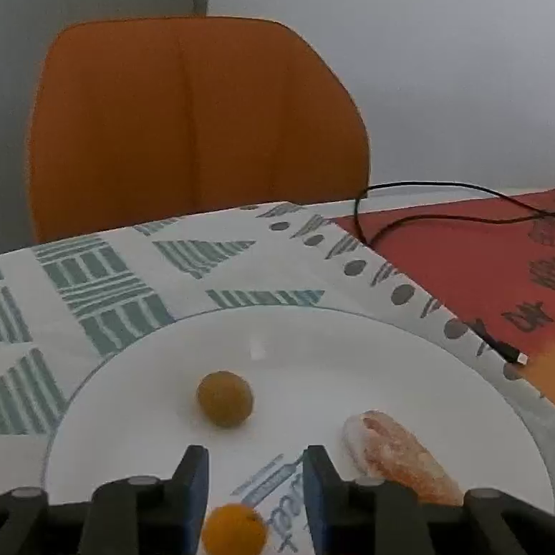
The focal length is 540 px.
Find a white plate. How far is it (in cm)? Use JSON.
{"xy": [313, 369], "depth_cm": 27.5}
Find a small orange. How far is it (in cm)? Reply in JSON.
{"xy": [233, 534], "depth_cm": 19.0}
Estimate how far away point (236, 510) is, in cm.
19.7
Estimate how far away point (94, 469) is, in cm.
20.2
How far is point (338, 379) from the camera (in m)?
0.273
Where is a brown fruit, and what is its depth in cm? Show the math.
Location: (225, 398)
Opposite edges: (213, 372), (239, 425)
Apparent span = √((239 − 213)² + (425 − 372)²) = 59 px
Actual span ≈ 2.8 cm
Distance = focal length × actual span / apparent span = 540 × 2.8 / 59 = 25.6 cm
